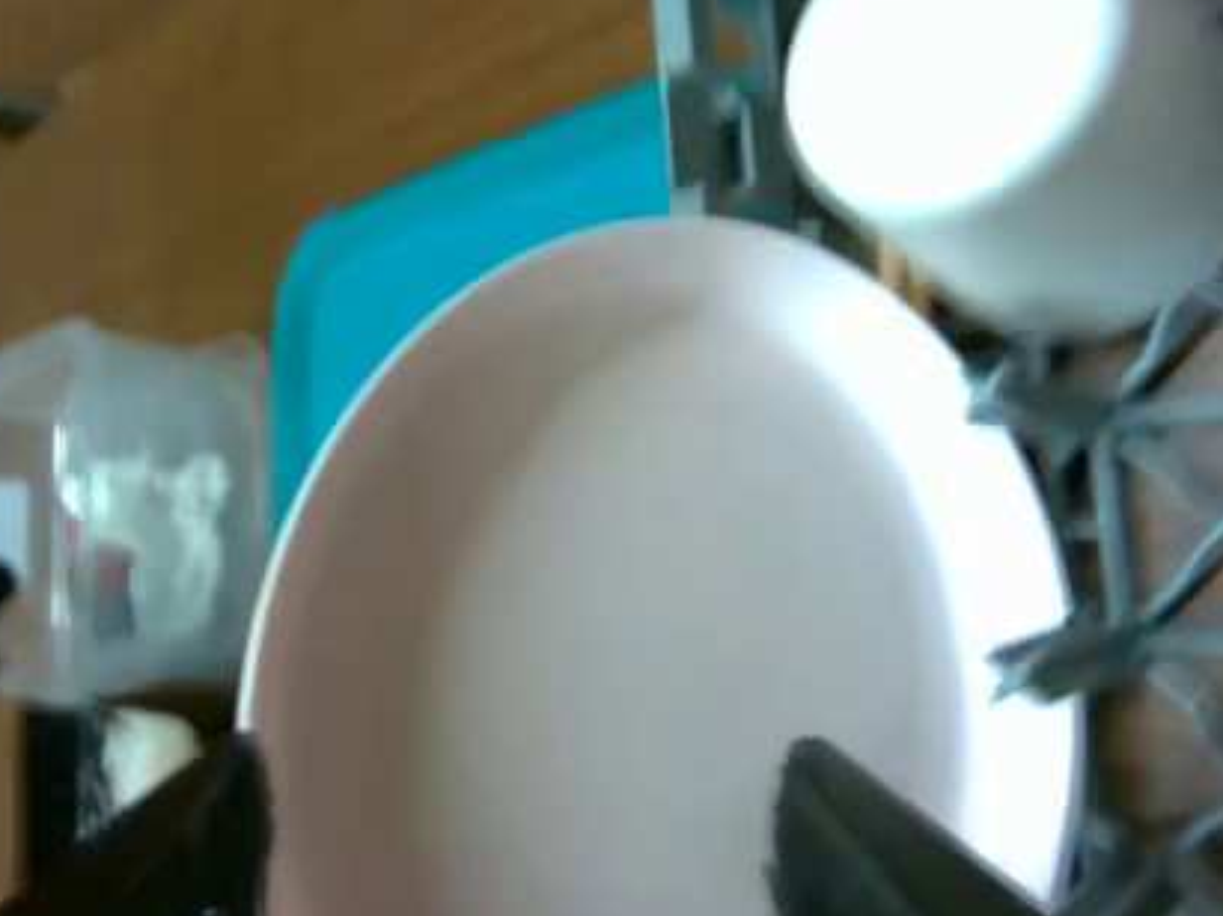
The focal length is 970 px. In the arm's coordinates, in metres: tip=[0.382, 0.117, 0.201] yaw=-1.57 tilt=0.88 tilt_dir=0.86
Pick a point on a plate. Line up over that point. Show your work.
Plate: at (650, 557)
Going straight down, the gripper lands at: (1065, 630)
Offset right in the image ~ -0.049 m
Offset up in the image ~ 0.019 m
Image right, in the arm's axes = (cos(yaw), sin(yaw)) = (cos(-1.57), sin(-1.57)) = (0.001, -1.000)
Image up, in the arm's axes = (-sin(yaw), cos(yaw)) = (1.000, 0.001)
Move = offset right * image right + offset up * image up = -0.049 * (0.001, -1.000) + 0.019 * (1.000, 0.001) = (0.019, 0.049) m
Target = tip + move = (0.382, 0.117) + (0.019, 0.049) = (0.401, 0.166) m
Distance to move = sqrt(0.019**2 + 0.049**2) = 0.053 m
Lined up before moving (within 0.02 m)? 0.053 >= 0.02, so no
